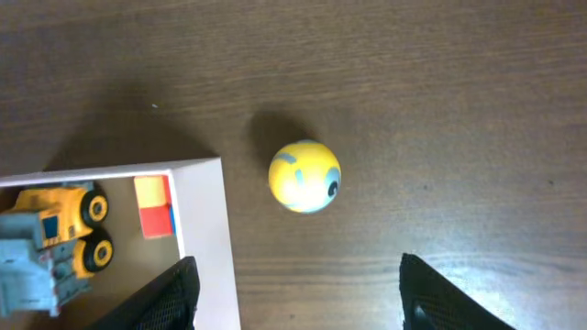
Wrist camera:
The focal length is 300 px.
(1) Jaw opening for the yellow ball in metres? Roughly is fine. Answer in a sentence.
Solution: The real-world width of the yellow ball is close to 0.06 m.
(2) Quick one: depth of the yellow ball in metres? Roughly is fine. Answer in a sentence.
Solution: The camera is separated from the yellow ball by 0.22 m.
